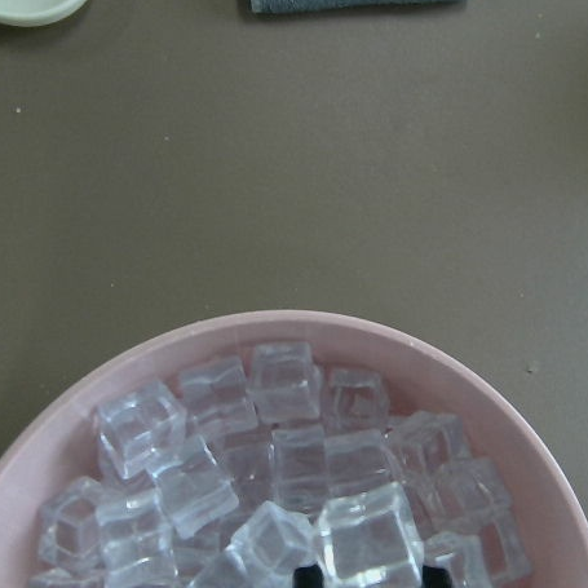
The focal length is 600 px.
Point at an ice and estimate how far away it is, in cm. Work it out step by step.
Location: (371, 546)
Edges: (318, 535), (418, 535)
Size in the image = 418 − 318 = 100 px
Actual size ≈ 3.0 cm
Distance from the camera = focal length × actual size ÷ size in the image = 600 × 3.0 ÷ 100 = 18.0 cm
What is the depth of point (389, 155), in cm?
30.8
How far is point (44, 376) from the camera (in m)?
0.27
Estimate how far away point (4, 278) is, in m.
0.27
